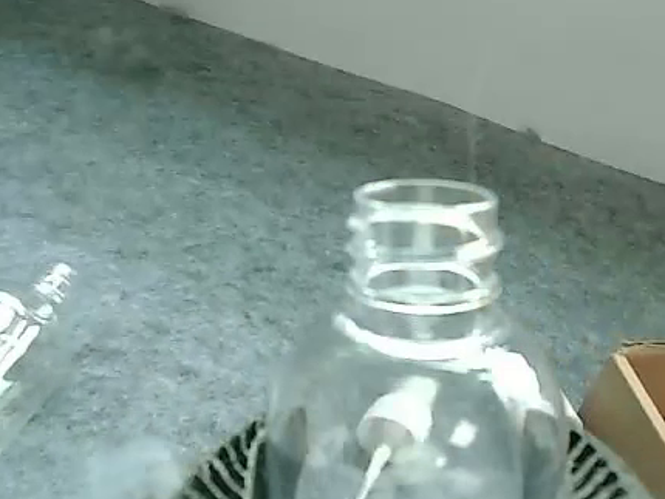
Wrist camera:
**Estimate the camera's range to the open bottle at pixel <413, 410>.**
approximately 0.079m

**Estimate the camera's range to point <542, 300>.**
approximately 0.319m

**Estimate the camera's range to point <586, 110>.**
approximately 0.426m

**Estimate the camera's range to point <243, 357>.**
approximately 0.262m

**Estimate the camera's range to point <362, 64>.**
approximately 0.463m

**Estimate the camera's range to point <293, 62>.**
approximately 0.459m

